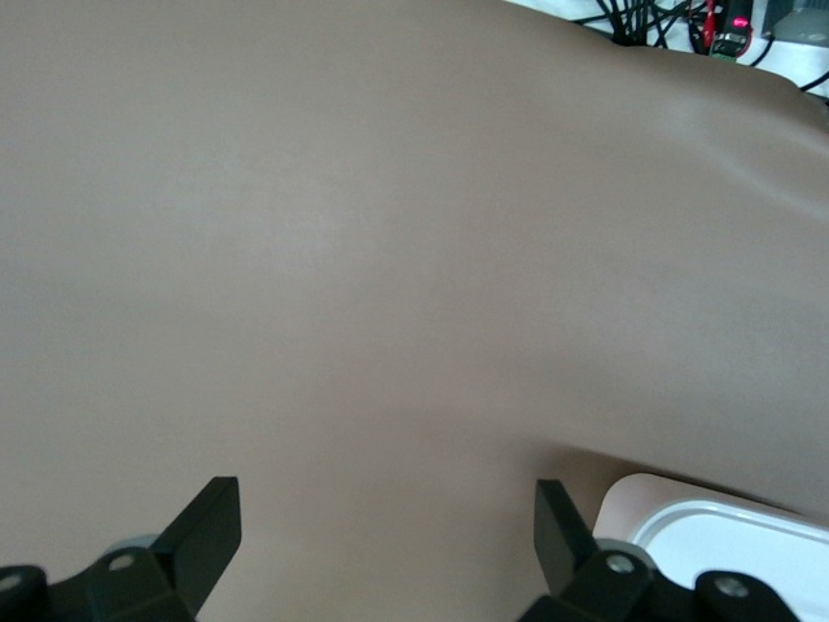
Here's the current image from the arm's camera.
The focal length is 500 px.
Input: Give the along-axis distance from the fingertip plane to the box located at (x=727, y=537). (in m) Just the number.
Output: 0.253
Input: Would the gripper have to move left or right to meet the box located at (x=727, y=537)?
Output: right
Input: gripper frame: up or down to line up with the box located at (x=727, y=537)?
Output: down
